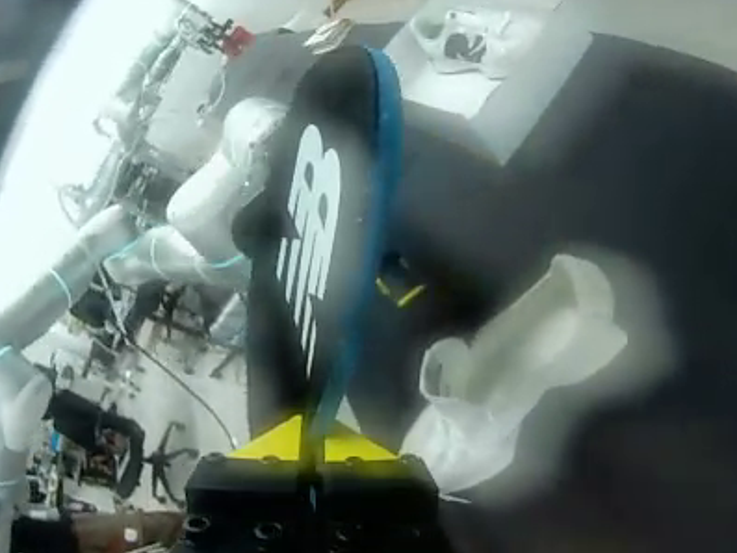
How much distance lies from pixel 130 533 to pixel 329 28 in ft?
6.19

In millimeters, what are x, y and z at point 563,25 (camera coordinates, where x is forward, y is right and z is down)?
(432, 297, -358)

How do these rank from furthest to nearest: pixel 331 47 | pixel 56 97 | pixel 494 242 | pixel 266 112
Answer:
pixel 56 97 → pixel 331 47 → pixel 494 242 → pixel 266 112

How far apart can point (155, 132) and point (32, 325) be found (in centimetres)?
419.9

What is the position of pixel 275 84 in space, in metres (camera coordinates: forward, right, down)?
(1.586, -0.399, -0.872)

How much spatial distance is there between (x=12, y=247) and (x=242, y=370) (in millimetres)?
3948

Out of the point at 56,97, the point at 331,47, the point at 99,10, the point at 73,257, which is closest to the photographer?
the point at 73,257

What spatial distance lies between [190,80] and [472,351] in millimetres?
4549

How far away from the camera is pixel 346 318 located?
3.62 inches

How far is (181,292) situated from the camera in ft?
11.23

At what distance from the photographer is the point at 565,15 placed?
42.5 cm

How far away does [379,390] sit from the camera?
0.52 meters

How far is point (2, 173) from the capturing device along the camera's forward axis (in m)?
2.96

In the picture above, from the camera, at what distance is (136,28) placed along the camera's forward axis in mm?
3052

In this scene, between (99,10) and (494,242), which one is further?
(99,10)

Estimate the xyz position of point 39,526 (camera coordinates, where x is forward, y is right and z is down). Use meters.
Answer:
(0.833, -1.173, 0.950)

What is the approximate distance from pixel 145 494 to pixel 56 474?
4.617 feet

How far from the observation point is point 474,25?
21.58 inches

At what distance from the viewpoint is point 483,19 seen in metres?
0.53

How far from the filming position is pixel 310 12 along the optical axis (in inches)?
153.62

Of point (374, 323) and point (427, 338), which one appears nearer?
point (427, 338)

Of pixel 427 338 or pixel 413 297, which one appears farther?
pixel 413 297

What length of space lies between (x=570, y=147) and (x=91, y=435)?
3020 millimetres
